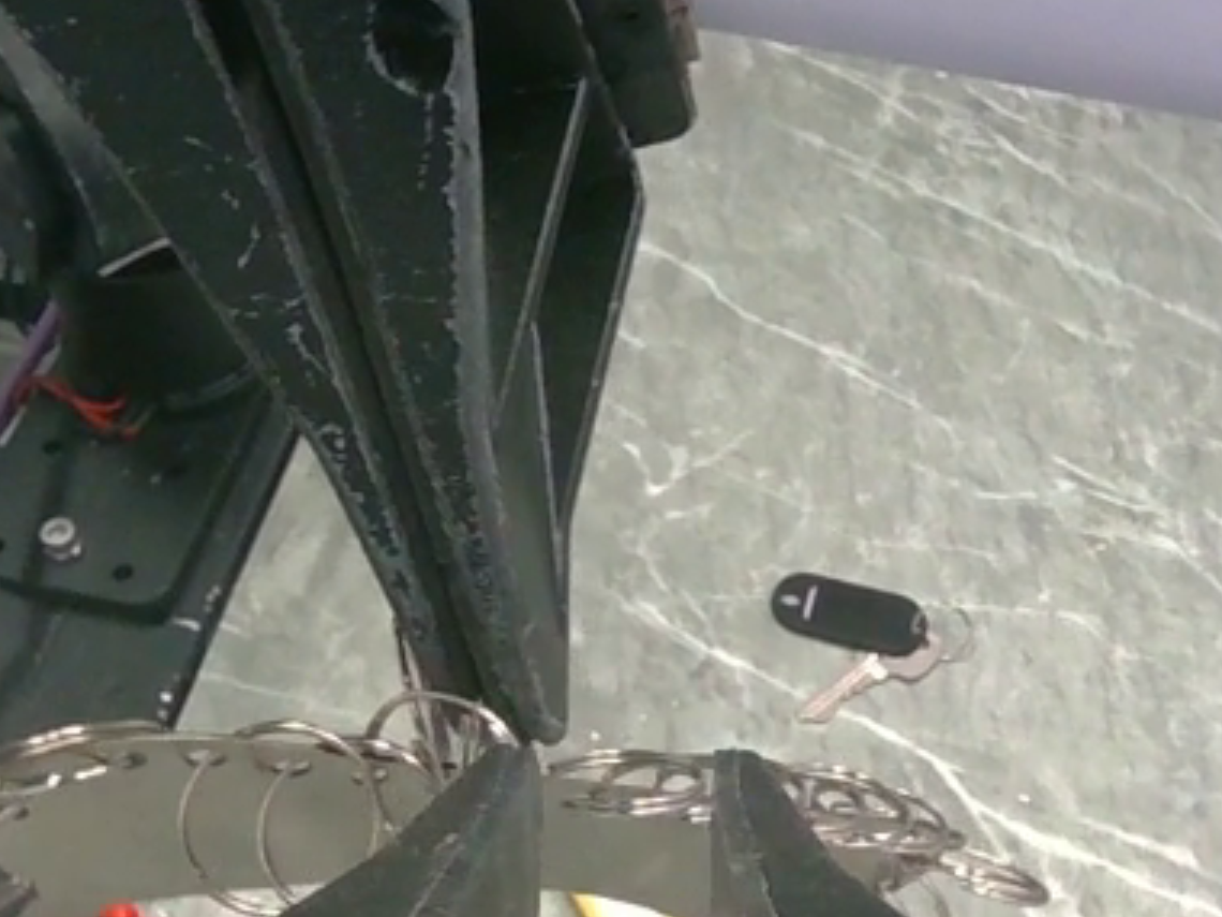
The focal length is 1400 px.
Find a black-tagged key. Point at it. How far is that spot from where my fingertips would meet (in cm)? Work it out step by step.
Where the fingertips would meet: pixel (617, 783), depth ≈ 14.9 cm
Black-tagged key: pixel (831, 612), depth ≈ 43.7 cm
Forward = object depth − fingertip depth = 43.7 − 14.9 = 28.8 cm
Right of the fingertips ≈ 5.6 cm
Down from the fingertips ≈ -1.7 cm
Distance = √(forward² + right² + down²) = √(28.8² + 5.6² + (-1.7)²) = 29.4 cm
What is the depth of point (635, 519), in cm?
45.4
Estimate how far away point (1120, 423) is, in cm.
49.6
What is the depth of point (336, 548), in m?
0.44
